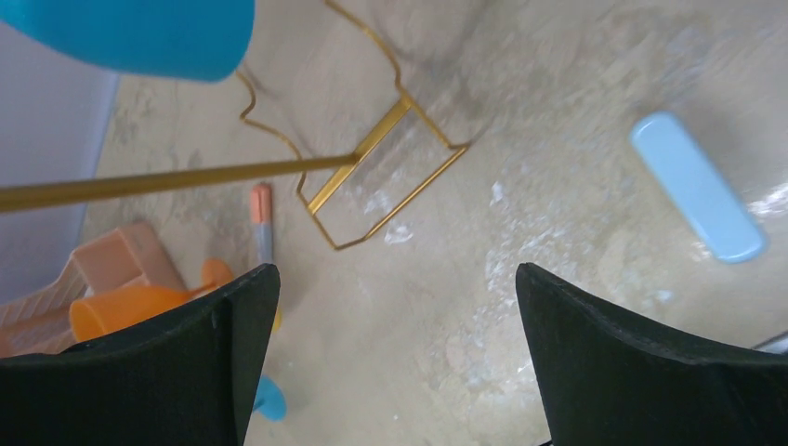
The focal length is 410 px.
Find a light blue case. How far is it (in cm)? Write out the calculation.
Position in the image: (693, 183)
Opposite edges: (644, 118), (749, 259)
Apparent span = sqrt((749 - 644)^2 + (259 - 118)^2) = 176 px
Physical span: about 10.3 cm
Depth = focal length * physical span / apparent span = 410 * 10.3 / 176 = 24.0 cm
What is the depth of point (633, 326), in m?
0.087
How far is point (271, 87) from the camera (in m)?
0.442
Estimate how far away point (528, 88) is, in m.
0.316
